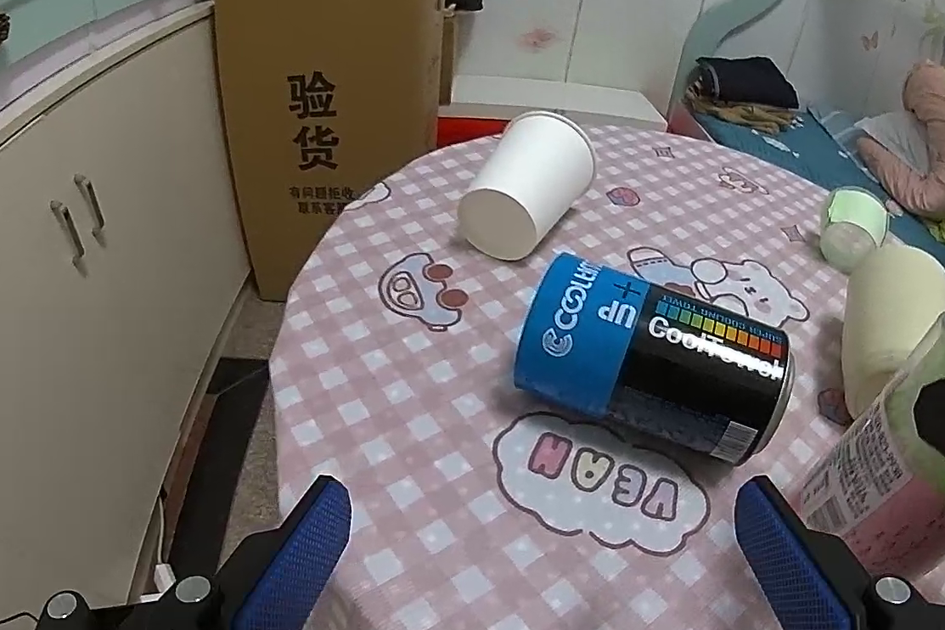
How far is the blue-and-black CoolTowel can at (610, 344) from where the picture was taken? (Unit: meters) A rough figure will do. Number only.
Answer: 0.20
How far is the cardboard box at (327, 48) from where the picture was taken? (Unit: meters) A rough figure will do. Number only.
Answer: 0.81
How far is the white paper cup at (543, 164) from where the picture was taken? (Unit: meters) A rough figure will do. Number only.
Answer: 0.31
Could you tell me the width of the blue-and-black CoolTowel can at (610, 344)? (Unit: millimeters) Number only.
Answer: 58
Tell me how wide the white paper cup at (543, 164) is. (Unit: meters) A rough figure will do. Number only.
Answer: 0.06
